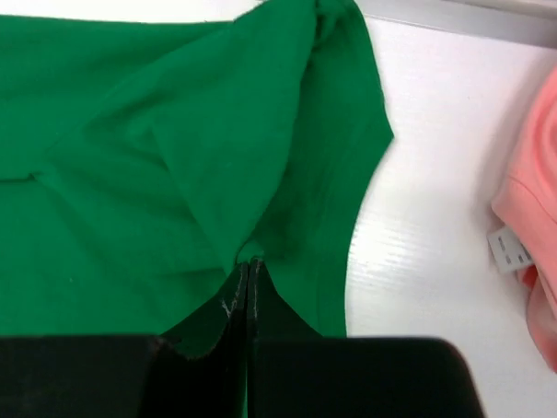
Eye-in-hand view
How far do I need to slide sideways to line up with the fabric at pixel (179, 156)?
46 millimeters left.
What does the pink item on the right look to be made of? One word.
Fabric
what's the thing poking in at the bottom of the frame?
It's the robot's dark gripper.
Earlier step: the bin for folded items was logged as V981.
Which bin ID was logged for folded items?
Bin V981
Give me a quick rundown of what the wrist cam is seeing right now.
A rumpled green cloth covers much of the left and middle of a white surface. Something pink and soft, with a small white tag, is partly in view at the right edge. The dark gripper reaches in from the bottom of the frame.
